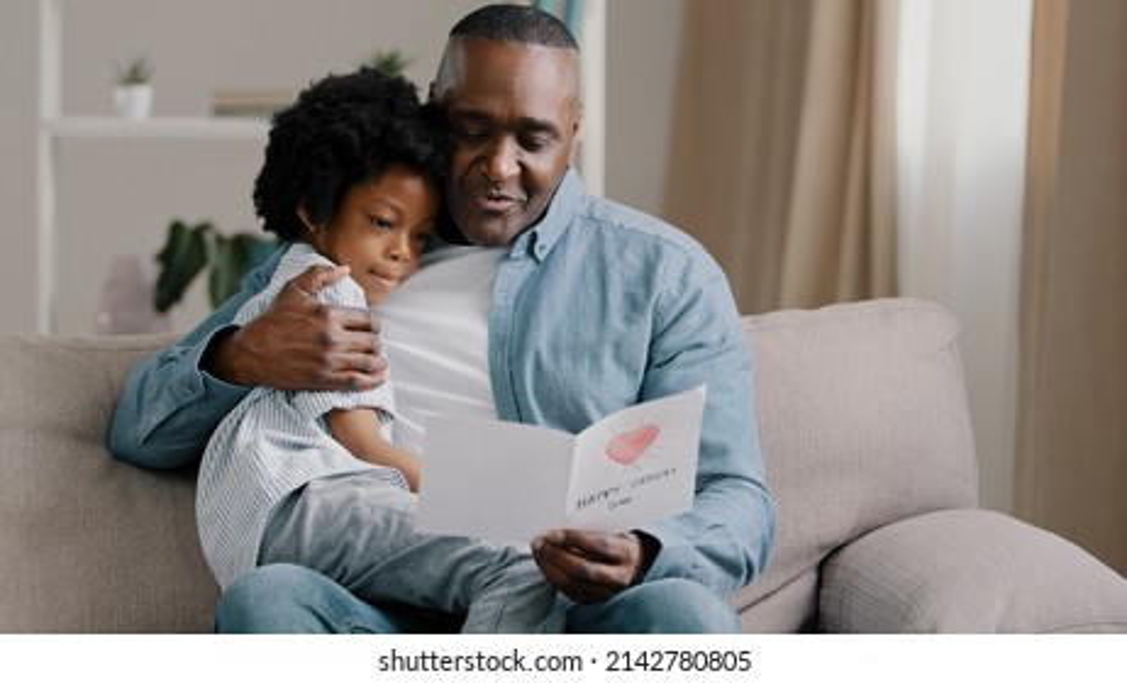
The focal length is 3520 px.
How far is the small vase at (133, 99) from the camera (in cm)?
647.0
